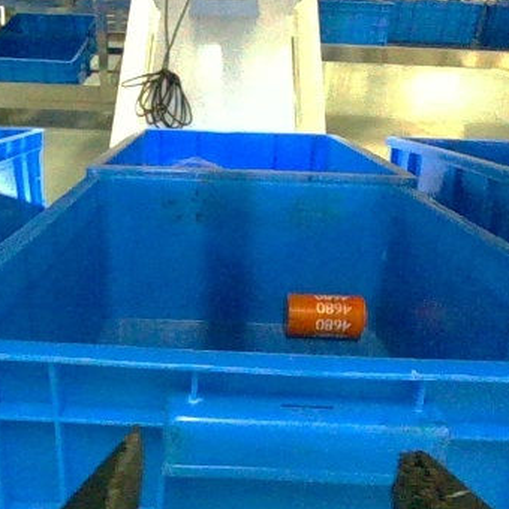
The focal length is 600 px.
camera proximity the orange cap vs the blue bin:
the blue bin
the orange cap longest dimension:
8.0 centimeters
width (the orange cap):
4.2 centimeters
